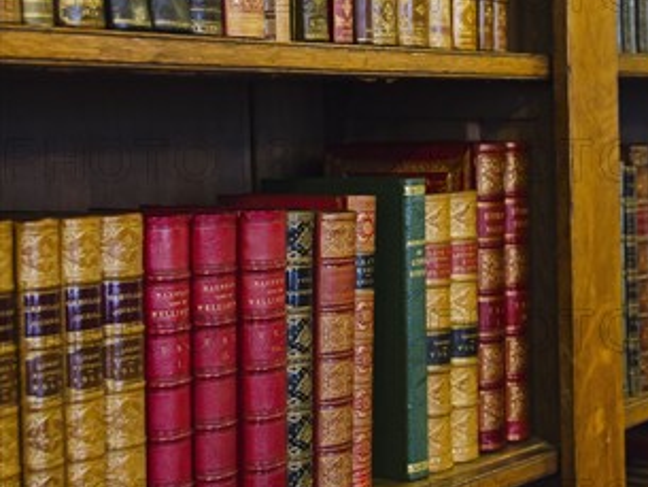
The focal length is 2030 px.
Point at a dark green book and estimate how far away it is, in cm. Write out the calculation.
Position in the image: (394, 317)
Edges: (374, 177), (413, 479)
Size in the image = sqrt((413 - 374)^2 + (479 - 177)^2) = 305 px
True size ≈ 22.7 cm
Distance from the camera = focal length * true size / size in the image = 2030 * 22.7 / 305 = 151.1 cm
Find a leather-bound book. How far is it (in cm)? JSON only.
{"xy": [41, 409], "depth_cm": 126.3}
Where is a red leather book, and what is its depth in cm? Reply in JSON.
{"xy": [264, 371], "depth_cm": 138.7}
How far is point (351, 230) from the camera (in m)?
1.450
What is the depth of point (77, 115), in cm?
158.1
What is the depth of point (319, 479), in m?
1.443
